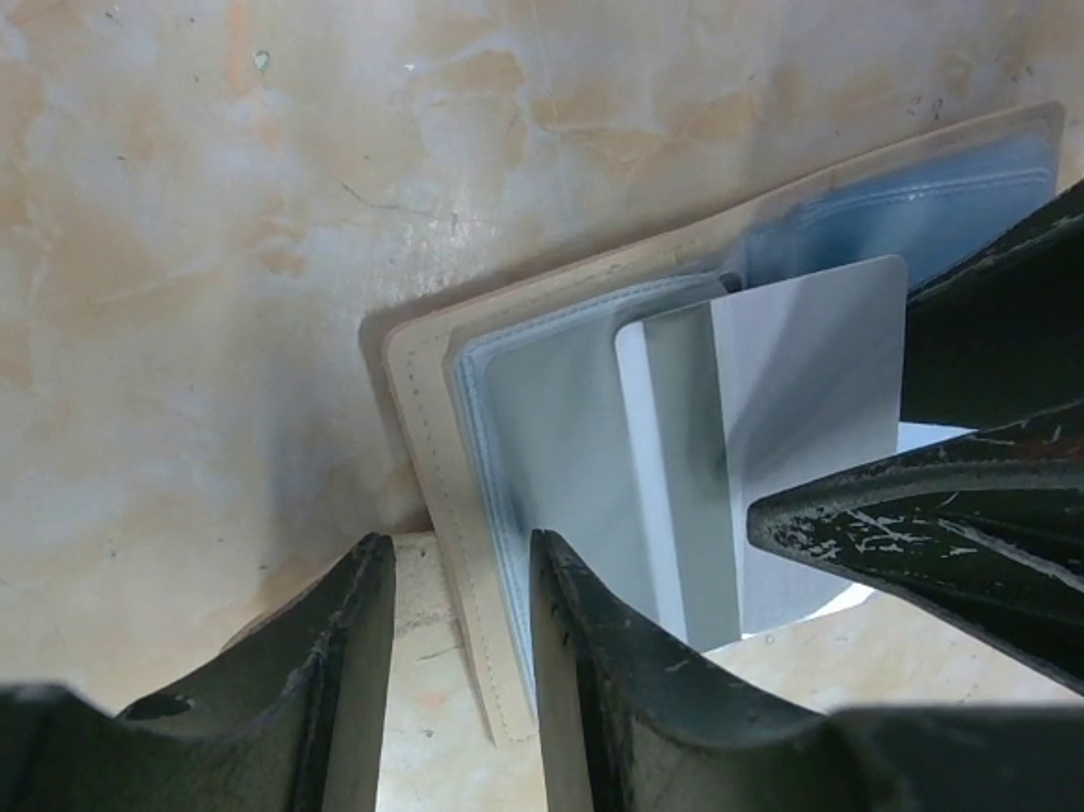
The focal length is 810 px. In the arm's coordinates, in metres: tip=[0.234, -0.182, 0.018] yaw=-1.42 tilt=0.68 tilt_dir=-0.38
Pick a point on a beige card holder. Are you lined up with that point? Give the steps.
Beige card holder: pixel (424, 342)
Spot straight below the gripper: (441, 533)
Error right in the image ≈ -0.004 m
Error up in the image ≈ 0.038 m
Image right, in the arm's axes = (cos(yaw), sin(yaw)) = (cos(-1.42), sin(-1.42)) = (0.150, -0.989)
Image up, in the arm's axes = (-sin(yaw), cos(yaw)) = (0.989, 0.150)
Move = error right × image right + error up × image up = -0.004 × (0.150, -0.989) + 0.038 × (0.989, 0.150) = (0.037, 0.010) m
Goal = tip + move = (0.234, -0.182) + (0.037, 0.010) = (0.271, -0.172) m
Distance to move = √(0.037² + 0.010²) = 0.038 m
Lined up (within 0.02 m)? 0.038 ≥ 0.02, so no
